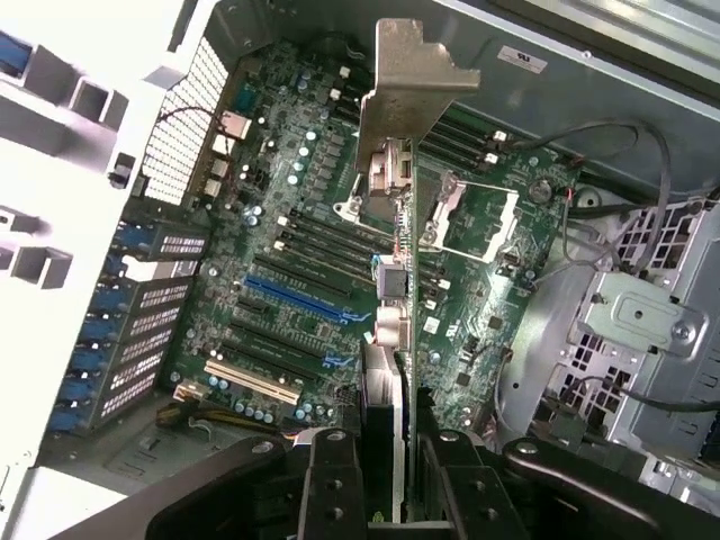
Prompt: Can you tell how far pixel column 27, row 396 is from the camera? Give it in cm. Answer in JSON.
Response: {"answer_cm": 24.4}

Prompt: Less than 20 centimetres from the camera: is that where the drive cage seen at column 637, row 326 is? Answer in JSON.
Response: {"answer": false}

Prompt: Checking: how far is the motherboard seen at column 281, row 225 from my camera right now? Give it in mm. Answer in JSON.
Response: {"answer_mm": 388}

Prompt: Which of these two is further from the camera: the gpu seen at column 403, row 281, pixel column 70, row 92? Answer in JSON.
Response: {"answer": "pixel column 70, row 92"}

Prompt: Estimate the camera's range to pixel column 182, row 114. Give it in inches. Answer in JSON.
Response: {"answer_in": 11.7}

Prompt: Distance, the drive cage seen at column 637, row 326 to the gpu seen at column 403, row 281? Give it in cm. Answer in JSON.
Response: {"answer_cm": 26.8}

